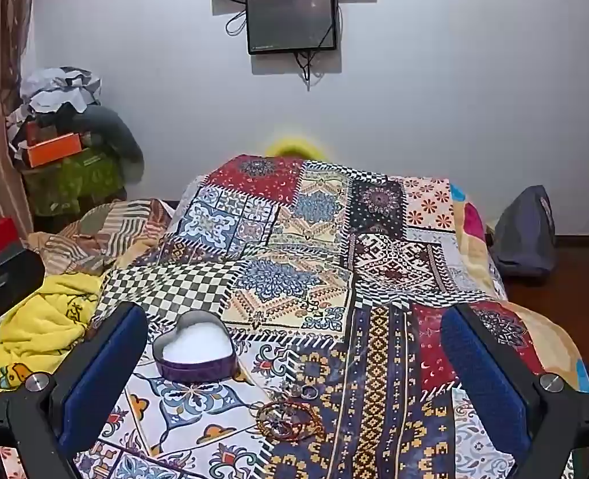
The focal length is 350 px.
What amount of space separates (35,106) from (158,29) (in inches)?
29.80

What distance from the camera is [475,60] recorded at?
128.2 cm

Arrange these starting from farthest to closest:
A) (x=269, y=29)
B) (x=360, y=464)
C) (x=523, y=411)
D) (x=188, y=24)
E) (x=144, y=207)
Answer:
1. (x=188, y=24)
2. (x=269, y=29)
3. (x=144, y=207)
4. (x=360, y=464)
5. (x=523, y=411)

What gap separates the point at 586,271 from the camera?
4.563 ft

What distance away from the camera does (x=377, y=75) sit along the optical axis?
4.668 feet

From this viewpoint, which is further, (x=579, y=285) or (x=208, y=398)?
(x=579, y=285)

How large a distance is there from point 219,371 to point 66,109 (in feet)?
5.416

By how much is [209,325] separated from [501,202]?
163.2 centimetres

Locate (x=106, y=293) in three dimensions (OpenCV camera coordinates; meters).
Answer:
(-0.331, 0.101, 0.561)

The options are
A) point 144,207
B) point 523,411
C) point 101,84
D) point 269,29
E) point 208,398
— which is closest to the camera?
point 523,411

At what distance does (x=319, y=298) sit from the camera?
500mm

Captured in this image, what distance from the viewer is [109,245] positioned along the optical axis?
1089mm

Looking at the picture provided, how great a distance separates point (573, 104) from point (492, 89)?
474 millimetres

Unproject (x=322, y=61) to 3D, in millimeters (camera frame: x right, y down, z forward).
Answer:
(128, -788, 1441)

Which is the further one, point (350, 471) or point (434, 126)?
point (434, 126)

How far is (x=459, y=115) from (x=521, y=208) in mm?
529

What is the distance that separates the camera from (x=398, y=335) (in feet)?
1.392

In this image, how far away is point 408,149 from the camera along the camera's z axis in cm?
155.8

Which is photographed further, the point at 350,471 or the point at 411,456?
the point at 350,471

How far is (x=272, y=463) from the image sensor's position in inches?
11.55

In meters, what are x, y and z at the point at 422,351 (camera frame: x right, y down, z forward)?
(0.156, 0.140, 0.402)

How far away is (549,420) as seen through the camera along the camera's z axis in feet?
0.179

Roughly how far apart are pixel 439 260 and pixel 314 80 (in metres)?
1.092
